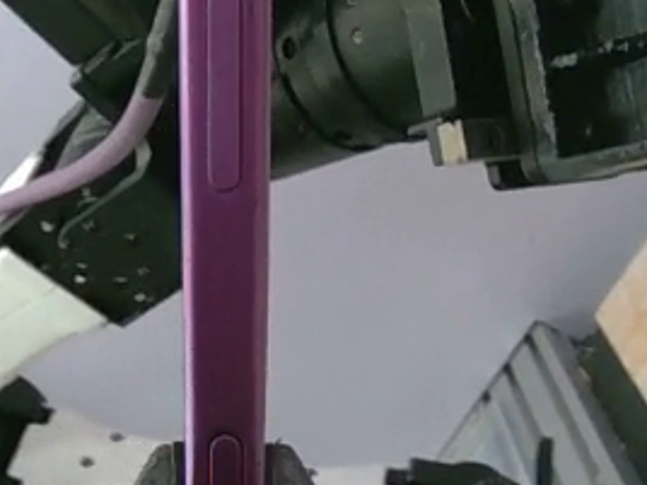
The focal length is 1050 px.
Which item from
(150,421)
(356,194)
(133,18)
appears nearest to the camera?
(133,18)

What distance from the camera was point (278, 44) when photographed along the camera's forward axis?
0.920 feet

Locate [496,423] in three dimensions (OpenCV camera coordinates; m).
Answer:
(0.130, 0.138, 0.797)

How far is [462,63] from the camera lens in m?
0.235

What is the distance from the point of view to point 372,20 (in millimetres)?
259

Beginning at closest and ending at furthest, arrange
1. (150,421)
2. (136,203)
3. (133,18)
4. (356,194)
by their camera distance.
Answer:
(133,18) < (136,203) < (356,194) < (150,421)

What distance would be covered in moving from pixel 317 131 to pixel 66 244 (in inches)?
4.18

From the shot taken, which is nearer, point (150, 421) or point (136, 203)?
point (136, 203)

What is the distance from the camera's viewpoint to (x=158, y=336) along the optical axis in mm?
803

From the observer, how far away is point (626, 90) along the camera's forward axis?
22.6 cm

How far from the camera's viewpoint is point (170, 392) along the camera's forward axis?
2.696ft

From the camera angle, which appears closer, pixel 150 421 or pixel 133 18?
pixel 133 18

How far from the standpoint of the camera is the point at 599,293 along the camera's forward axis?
2.672 feet

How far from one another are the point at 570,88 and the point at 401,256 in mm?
570

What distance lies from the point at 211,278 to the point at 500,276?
2.360 ft

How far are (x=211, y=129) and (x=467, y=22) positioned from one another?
0.150 metres

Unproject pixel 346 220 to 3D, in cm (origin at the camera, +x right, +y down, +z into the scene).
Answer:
(1.6, -1.5, 78.5)

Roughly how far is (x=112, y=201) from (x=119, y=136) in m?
0.026

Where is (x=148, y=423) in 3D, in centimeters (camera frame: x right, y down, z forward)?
(-14.2, 14.7, 83.2)

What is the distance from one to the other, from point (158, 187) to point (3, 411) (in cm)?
24.5

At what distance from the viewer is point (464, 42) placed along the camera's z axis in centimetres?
23.7

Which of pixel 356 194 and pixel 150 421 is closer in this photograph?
pixel 356 194

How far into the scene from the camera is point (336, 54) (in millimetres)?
268
